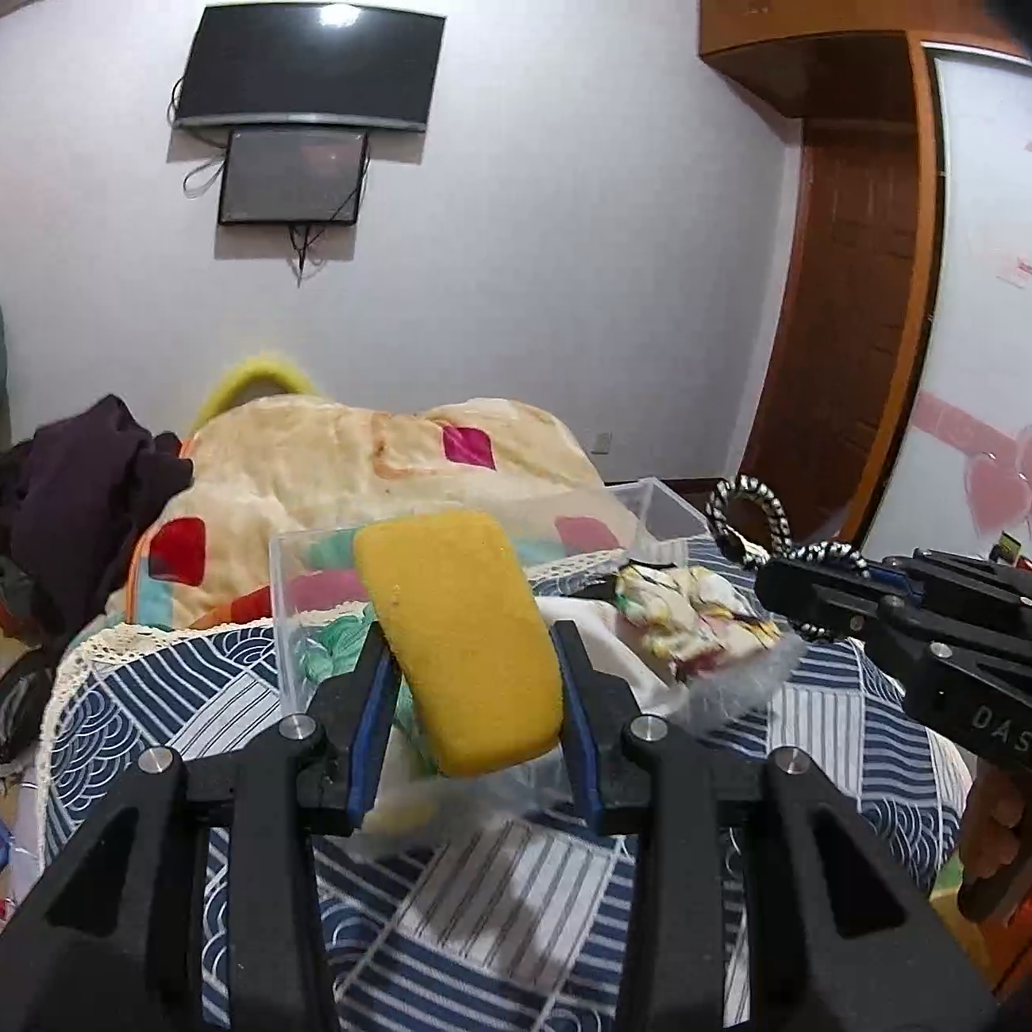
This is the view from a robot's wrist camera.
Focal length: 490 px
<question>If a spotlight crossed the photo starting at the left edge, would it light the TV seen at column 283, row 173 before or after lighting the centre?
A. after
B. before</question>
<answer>B</answer>
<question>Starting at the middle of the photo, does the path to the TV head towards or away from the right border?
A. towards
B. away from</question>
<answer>B</answer>
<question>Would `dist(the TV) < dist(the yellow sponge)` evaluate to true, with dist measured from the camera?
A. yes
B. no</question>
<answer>B</answer>
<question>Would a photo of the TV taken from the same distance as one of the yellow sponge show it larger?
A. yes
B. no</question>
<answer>A</answer>
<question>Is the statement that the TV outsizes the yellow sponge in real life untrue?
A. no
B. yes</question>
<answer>A</answer>
